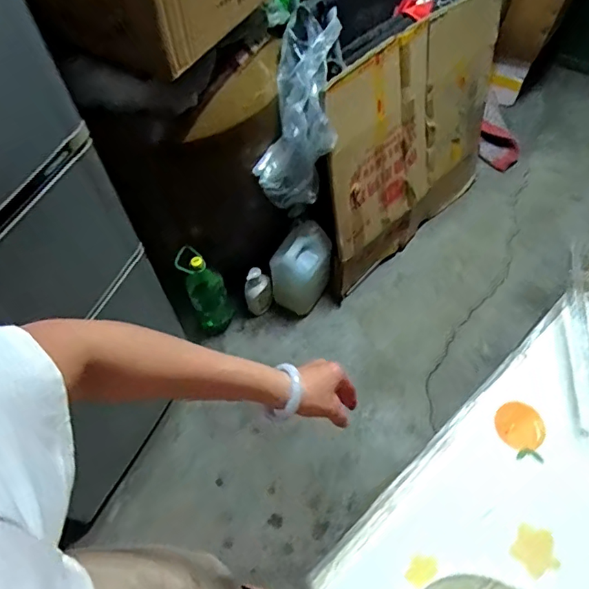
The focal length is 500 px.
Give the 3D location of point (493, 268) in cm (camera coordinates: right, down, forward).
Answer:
(60.6, -8.1, 152.0)

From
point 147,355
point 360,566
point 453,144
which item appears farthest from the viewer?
point 453,144

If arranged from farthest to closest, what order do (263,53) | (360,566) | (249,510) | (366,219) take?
(366,219), (249,510), (263,53), (360,566)

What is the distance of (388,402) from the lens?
1342 mm

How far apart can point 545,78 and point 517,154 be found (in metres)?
0.483

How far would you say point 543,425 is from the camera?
0.571 metres

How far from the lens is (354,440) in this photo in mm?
1287

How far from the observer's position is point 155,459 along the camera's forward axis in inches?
48.92

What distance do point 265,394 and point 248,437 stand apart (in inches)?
31.67

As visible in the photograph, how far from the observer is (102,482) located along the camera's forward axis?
1194 millimetres

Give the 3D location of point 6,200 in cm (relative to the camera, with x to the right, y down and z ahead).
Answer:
(-36.7, -12.0, 63.8)

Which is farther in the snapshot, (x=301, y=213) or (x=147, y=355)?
(x=301, y=213)

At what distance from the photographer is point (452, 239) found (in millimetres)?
1574

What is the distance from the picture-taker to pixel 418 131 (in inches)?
52.03

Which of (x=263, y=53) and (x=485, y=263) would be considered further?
(x=485, y=263)

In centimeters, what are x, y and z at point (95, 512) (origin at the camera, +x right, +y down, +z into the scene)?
(-48.1, 52.6, 120.8)

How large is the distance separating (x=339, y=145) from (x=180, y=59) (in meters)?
0.446

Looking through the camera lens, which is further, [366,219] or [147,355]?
[366,219]

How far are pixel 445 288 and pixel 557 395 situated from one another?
918mm

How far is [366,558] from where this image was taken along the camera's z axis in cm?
49.9

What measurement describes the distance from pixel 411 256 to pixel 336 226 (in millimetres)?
399

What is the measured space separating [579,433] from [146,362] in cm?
48.3

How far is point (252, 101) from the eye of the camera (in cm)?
100.7
